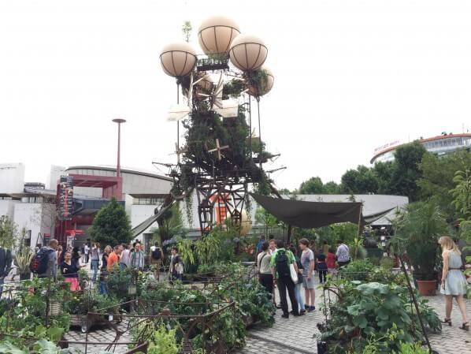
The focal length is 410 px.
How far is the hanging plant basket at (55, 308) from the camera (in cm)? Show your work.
Opposite edges: (54, 300), (54, 316)
Real size ≈ 26.4 cm
Apparent size = 316 - 300 = 16 px
Depth = focal length × real size / apparent size = 410 × 26.4 / 16 = 676.5 cm
